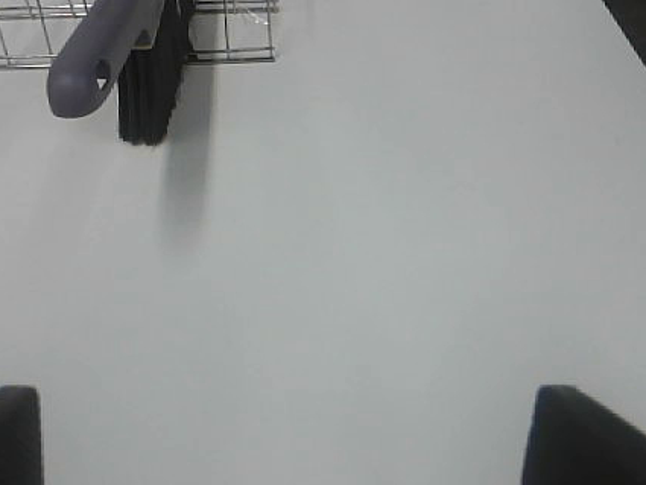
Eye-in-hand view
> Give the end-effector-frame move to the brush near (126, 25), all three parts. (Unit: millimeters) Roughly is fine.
86 mm left, 31 mm up, 370 mm forward
